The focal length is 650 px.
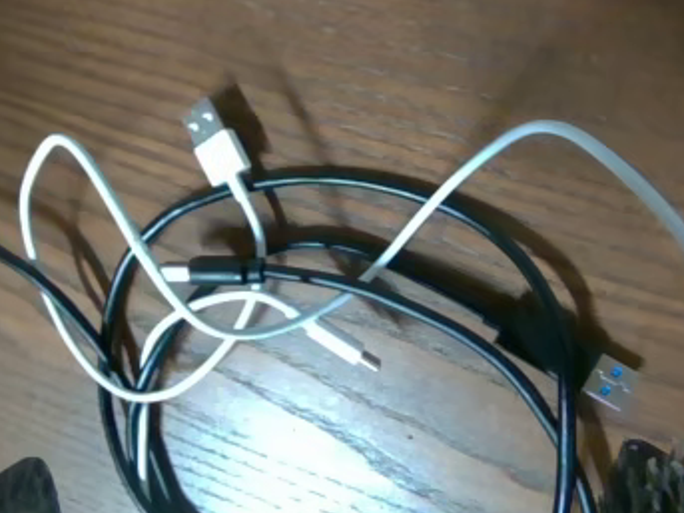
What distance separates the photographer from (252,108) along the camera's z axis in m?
0.211

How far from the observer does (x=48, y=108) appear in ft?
0.752

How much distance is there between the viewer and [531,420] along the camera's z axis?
0.649 feet

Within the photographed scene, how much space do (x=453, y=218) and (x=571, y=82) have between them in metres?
0.050

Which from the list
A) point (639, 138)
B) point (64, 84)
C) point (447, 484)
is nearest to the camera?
point (639, 138)

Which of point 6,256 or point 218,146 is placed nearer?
point 218,146

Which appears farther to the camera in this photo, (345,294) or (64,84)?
(64,84)

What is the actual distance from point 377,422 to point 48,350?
0.128 meters

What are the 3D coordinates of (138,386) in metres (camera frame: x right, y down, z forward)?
(-0.072, 0.046, 0.224)

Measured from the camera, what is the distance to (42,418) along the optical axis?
243mm

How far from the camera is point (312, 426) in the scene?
0.707 ft

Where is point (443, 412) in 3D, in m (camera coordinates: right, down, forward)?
(0.032, 0.049, 0.204)

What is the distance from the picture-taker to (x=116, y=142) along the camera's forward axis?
0.734 ft

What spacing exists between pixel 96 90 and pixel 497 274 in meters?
0.149

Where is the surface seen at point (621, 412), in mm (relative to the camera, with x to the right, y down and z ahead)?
(82, 46, 191)

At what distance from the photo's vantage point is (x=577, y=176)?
0.618ft

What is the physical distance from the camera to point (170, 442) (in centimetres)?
23.0

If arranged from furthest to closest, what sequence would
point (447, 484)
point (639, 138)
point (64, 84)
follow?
point (64, 84), point (447, 484), point (639, 138)

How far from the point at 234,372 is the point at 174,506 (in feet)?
0.192

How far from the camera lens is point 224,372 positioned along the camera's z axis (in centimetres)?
22.2

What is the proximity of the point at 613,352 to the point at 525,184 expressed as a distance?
5.5 cm

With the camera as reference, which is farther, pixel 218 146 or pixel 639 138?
pixel 218 146

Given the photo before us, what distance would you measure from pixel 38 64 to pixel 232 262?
0.103 meters
